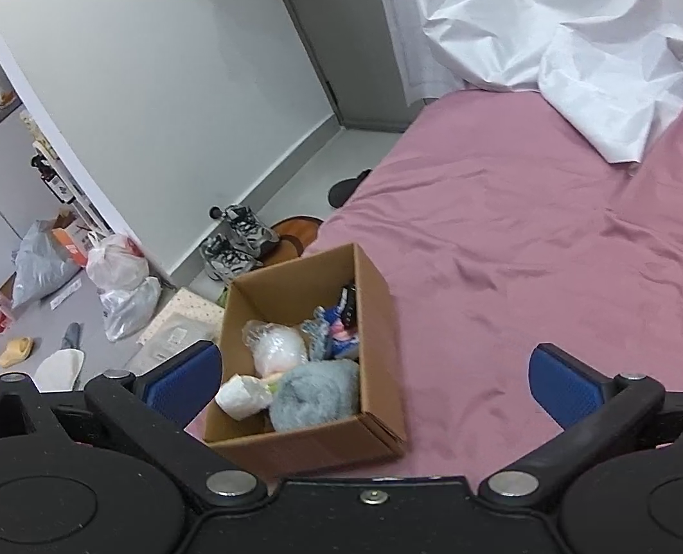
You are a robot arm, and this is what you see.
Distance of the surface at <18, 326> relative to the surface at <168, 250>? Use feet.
I'd say 3.4 feet.
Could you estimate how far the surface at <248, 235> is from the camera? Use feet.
4.7 feet from the camera.
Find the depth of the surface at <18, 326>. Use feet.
The depth is 6.0 feet.
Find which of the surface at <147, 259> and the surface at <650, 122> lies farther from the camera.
The surface at <147, 259> sits farther back.
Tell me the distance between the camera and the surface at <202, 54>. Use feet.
It's about 4.5 feet away.
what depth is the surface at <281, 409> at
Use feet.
Close to 1.4 feet.
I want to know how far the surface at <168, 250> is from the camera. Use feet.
It's 4.8 feet away.
